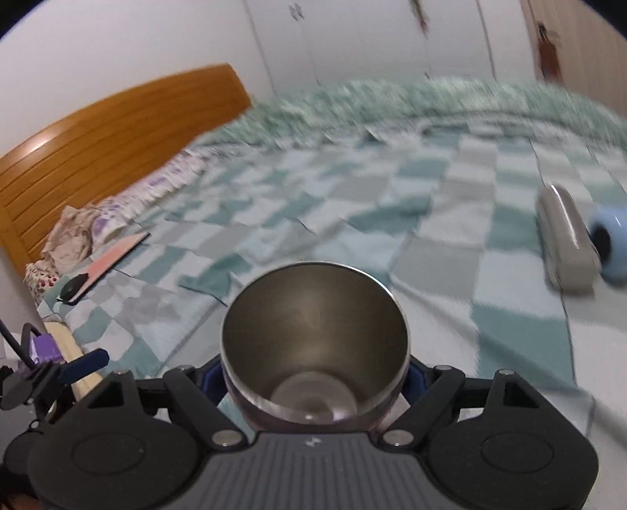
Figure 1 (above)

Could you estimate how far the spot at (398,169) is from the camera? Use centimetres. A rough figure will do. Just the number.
56
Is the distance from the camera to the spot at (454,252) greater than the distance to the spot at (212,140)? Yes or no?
No.
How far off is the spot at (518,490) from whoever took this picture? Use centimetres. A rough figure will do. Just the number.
3
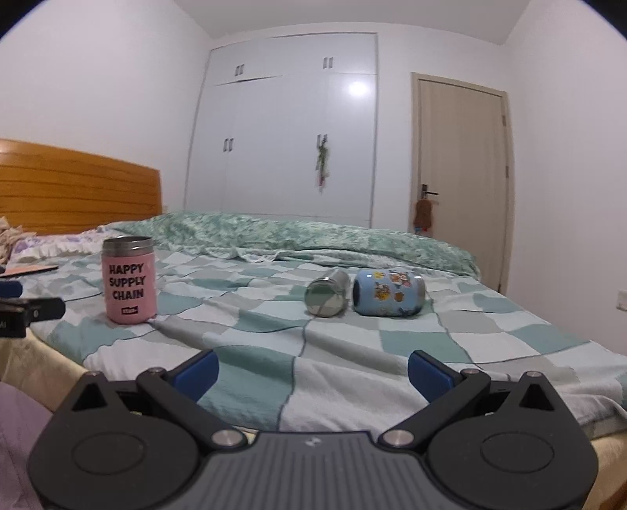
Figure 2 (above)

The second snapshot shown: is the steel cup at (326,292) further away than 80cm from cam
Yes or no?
No.
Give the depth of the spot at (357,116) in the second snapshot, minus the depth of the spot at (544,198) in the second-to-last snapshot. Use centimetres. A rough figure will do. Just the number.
188
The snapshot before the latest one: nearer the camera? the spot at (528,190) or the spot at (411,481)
spot at (411,481)
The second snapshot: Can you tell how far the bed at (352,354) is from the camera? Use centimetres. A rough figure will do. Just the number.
29
